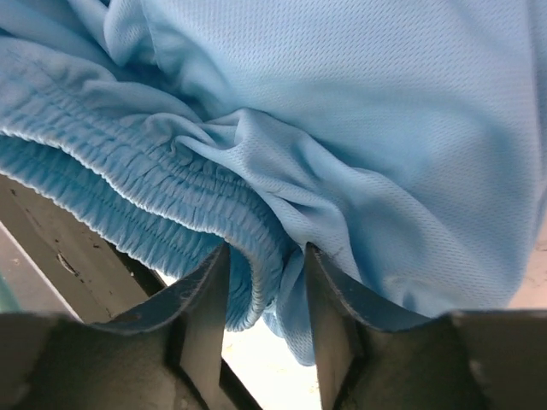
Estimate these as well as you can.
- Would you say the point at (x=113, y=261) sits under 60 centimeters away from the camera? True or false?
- True.
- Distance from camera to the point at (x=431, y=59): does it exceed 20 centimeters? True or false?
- False.
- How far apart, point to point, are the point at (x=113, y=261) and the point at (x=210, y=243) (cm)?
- 16.6 centimeters.
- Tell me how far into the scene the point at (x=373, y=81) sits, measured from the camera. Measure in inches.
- 4.6 inches.
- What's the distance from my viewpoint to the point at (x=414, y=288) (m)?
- 0.143 meters.
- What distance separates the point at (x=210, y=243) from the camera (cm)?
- 15.9 centimeters.
